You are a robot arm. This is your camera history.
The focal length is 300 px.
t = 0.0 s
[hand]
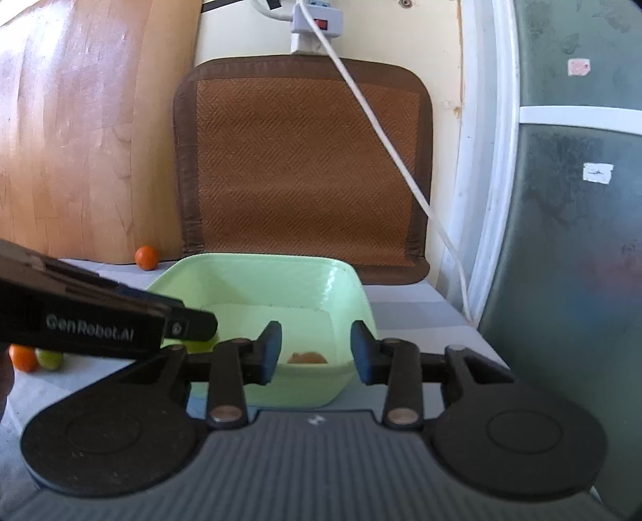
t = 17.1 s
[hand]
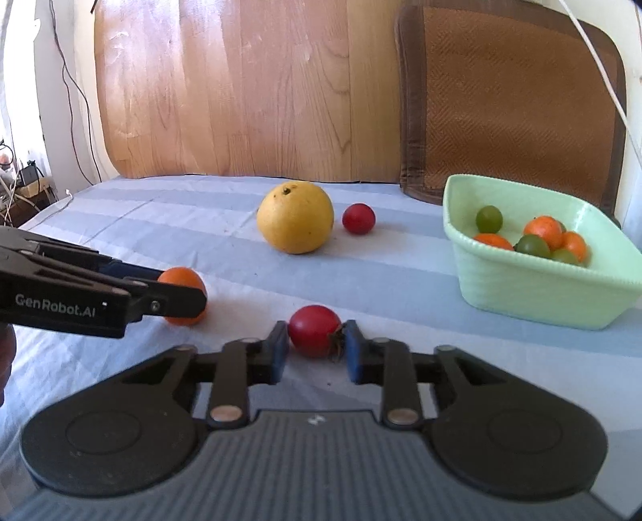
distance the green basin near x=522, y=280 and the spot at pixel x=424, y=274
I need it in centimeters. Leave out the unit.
8.3
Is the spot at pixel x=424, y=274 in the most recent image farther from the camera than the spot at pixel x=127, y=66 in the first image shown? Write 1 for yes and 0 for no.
0
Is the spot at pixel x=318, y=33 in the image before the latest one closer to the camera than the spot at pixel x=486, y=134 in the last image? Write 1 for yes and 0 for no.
1
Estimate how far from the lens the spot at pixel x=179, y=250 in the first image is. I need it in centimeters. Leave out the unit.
44.8
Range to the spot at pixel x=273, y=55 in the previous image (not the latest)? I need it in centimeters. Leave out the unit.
34.2
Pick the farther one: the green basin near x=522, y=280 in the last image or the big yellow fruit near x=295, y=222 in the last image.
big yellow fruit
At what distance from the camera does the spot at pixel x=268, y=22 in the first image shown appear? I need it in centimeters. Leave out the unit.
33.8
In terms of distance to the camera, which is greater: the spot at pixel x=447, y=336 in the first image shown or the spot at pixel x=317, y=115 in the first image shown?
spot at pixel x=317, y=115 in the first image shown
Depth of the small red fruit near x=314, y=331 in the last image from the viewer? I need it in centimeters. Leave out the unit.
13.4
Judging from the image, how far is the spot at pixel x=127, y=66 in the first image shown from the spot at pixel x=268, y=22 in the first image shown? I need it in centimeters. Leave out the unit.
23.0
